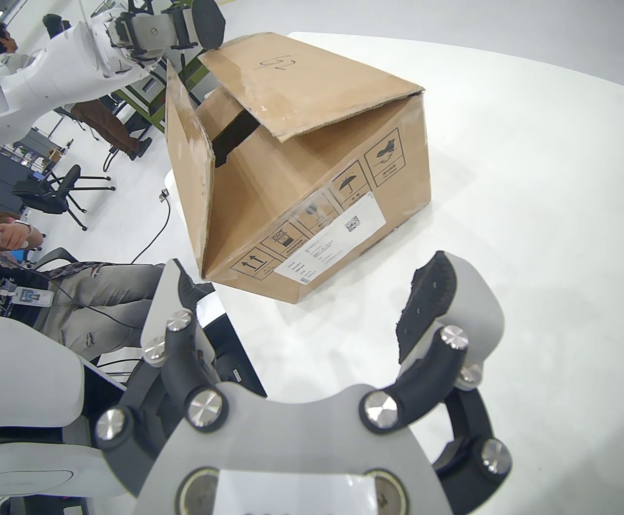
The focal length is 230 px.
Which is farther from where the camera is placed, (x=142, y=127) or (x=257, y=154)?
(x=142, y=127)

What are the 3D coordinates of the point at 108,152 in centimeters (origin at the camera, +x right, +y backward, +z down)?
(-262.9, -302.4, -129.4)

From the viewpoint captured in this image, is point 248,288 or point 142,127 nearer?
point 248,288

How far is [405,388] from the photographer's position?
2.41 inches

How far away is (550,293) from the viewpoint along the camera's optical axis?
8.11 inches

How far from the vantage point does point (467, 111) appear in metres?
0.315

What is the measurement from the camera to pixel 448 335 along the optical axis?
0.067 meters

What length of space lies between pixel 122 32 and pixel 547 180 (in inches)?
22.05

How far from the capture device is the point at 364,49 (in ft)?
1.592

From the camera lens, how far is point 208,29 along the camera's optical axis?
298 millimetres

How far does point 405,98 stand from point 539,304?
23.2cm

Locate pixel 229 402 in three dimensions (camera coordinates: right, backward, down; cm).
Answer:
(-1.9, -6.0, 4.1)

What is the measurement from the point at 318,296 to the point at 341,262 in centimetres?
6.3

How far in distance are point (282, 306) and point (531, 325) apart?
0.295m

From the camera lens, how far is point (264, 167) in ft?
0.752

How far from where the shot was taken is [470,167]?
0.286m

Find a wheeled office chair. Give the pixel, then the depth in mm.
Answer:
[54, 191], 2122 mm

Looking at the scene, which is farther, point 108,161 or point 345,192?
point 108,161
